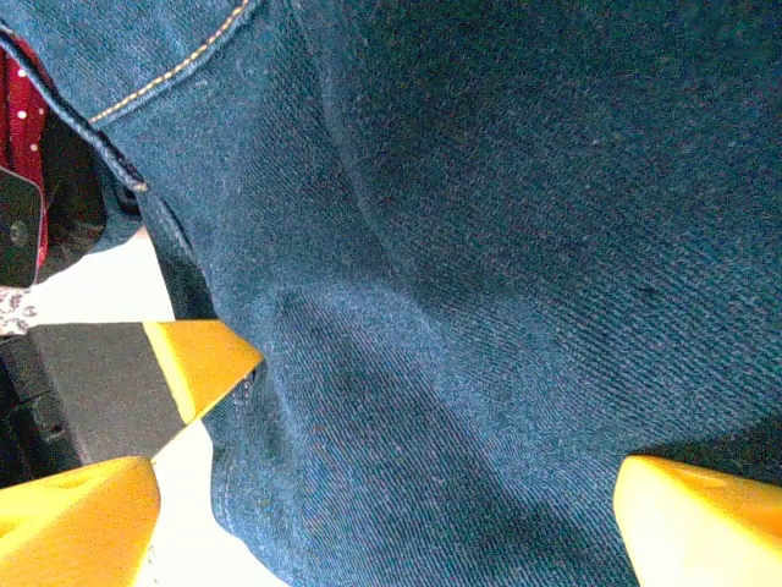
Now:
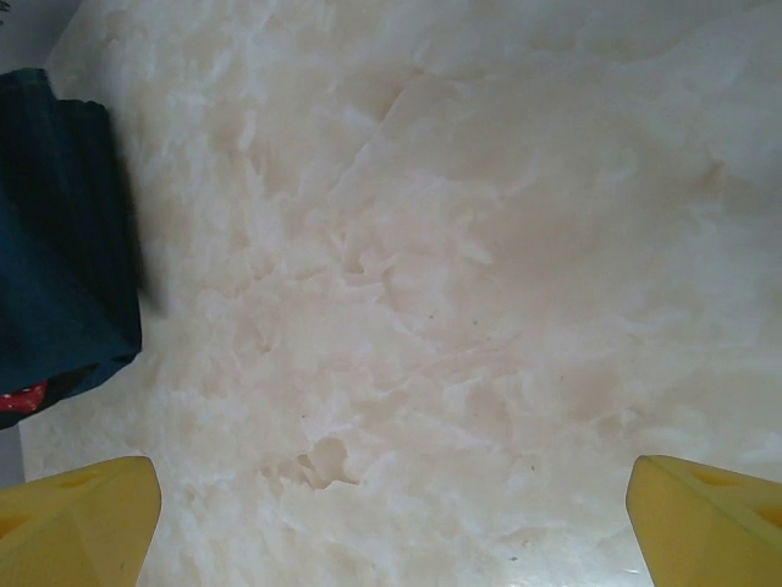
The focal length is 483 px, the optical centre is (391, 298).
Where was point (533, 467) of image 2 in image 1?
out of view
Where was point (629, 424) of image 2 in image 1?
out of view
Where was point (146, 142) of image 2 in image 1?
out of view
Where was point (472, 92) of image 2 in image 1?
out of view
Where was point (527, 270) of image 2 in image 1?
out of view
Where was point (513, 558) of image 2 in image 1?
out of view
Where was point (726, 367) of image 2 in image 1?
out of view
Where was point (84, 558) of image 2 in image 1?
on the gripper
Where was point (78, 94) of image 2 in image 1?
out of view
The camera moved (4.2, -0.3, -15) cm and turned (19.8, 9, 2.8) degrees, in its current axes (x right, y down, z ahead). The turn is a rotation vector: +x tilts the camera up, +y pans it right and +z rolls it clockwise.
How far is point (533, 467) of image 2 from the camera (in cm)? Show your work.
Same point in image 1: out of view, so can't triangulate
Depth ≈ 19.4 cm
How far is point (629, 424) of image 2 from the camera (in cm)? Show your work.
Same point in image 1: out of view, so can't triangulate
Depth ≈ 17.2 cm
